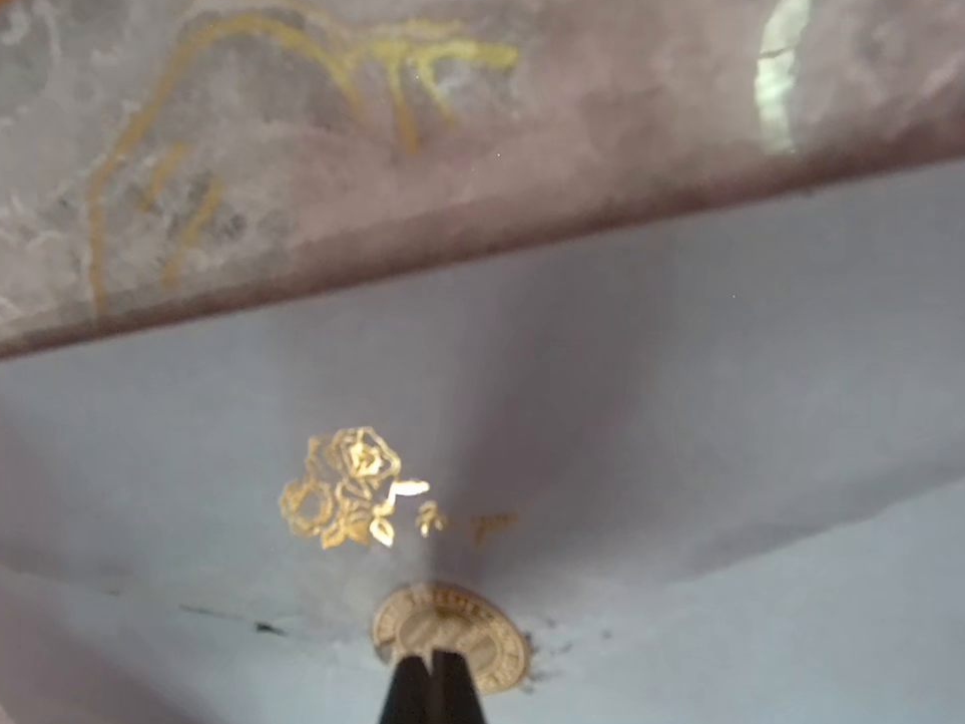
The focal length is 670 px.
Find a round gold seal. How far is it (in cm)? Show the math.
Pixel: (432, 616)
Opposite edges: (377, 611), (527, 658)
Size in the image = √((527 − 377)² + (658 − 611)²) = 157 px
Physical size ≈ 2.5 cm
Distance = focal length × physical size / size in the image = 670 × 2.5 / 157 = 10.7 cm
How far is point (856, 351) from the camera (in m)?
0.074
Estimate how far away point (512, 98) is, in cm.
7.2
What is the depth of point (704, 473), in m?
0.084
